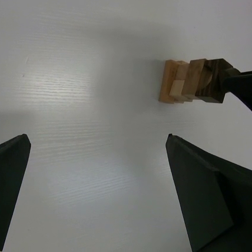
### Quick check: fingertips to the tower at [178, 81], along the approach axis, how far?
20.9 cm

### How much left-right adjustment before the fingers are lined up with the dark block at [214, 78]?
16.5 cm to the right

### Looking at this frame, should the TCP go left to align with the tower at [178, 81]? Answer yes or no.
No

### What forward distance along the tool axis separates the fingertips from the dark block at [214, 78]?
17.0 cm

